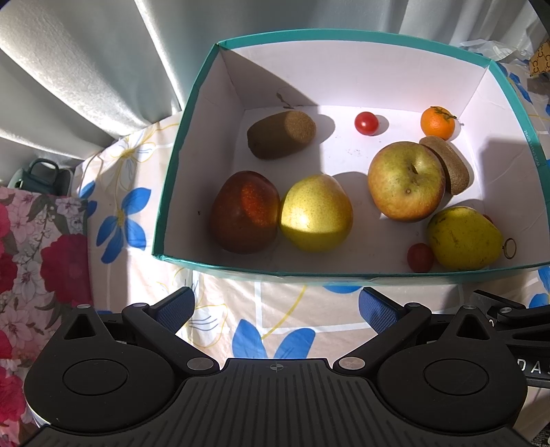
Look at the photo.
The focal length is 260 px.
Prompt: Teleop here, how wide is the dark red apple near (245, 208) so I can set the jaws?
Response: ~5.2 cm

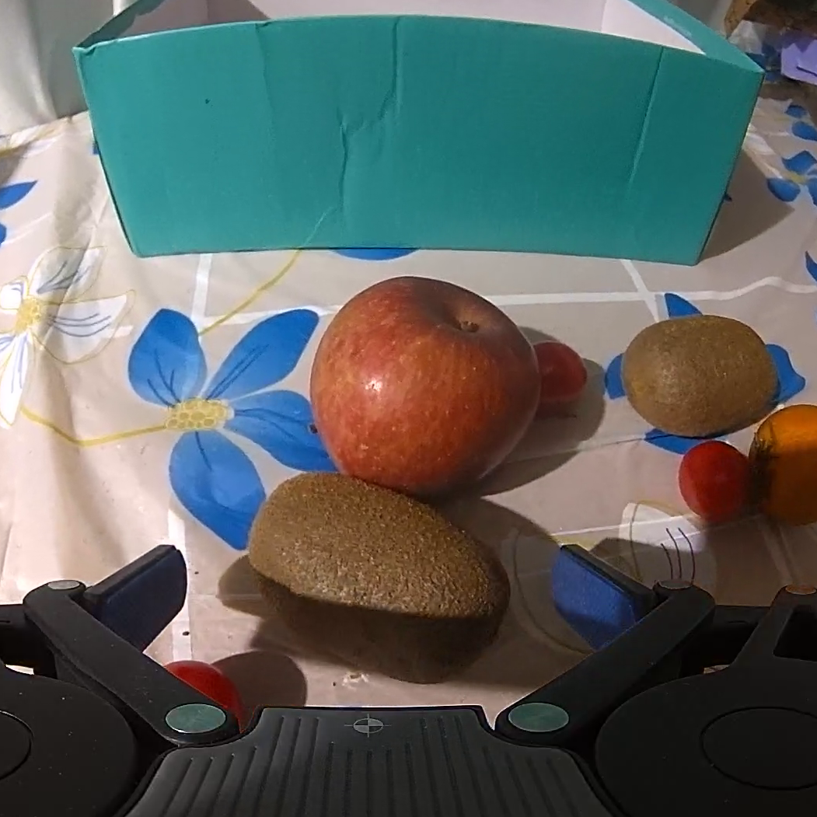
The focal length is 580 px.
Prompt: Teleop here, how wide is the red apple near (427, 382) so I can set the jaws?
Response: ~6.2 cm

